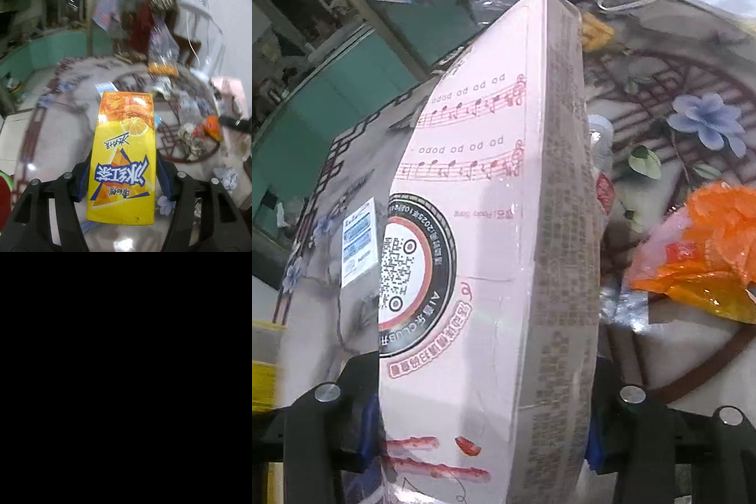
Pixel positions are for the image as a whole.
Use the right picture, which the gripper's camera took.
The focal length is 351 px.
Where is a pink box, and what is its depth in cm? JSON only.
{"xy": [495, 257], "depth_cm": 7.6}
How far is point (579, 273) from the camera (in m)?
0.079
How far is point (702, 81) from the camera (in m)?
0.280
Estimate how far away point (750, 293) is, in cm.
13.7
